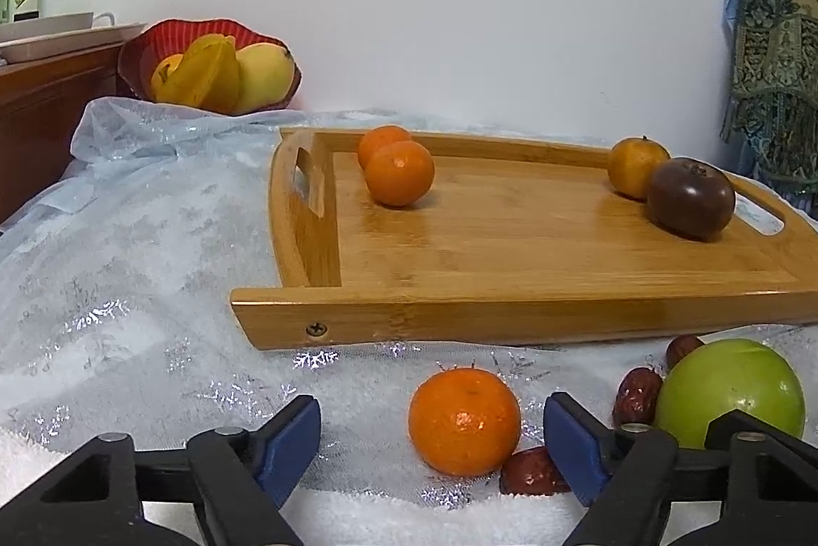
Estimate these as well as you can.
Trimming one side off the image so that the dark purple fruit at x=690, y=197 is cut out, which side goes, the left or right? Right
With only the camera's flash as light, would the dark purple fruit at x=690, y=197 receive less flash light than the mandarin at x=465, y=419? Yes
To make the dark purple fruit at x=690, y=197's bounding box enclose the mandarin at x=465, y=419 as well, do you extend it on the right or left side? Left
